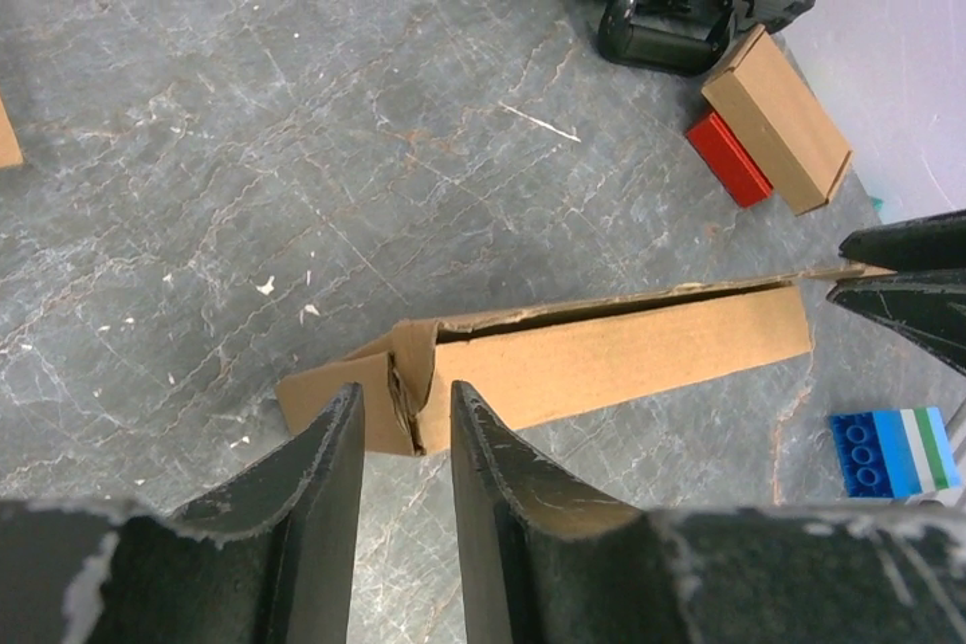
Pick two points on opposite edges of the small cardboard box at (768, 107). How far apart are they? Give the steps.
Physical size: about 13.7 cm
Edges: (728, 54), (834, 193)
Size in the image = sqrt((834 - 728)^2 + (193 - 54)^2) = 175 px
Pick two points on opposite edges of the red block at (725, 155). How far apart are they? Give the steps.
Physical size: about 8.0 cm
Edges: (700, 122), (759, 200)
Size in the image = sqrt((759 - 700)^2 + (200 - 122)^2) = 98 px
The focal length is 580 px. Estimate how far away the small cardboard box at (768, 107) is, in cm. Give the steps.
Depth = focal length * physical size / size in the image = 580 * 13.7 / 175 = 45.4 cm
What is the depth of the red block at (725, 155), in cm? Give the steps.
Depth = focal length * physical size / size in the image = 580 * 8.0 / 98 = 47.3 cm
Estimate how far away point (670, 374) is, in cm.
20.5
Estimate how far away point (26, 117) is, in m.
0.262
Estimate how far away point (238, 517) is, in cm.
6.9
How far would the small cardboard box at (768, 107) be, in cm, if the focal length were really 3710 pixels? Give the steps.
Depth = focal length * physical size / size in the image = 3710 * 13.7 / 175 = 290.4 cm
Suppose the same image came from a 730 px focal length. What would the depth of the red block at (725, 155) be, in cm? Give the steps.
Depth = focal length * physical size / size in the image = 730 * 8.0 / 98 = 59.6 cm
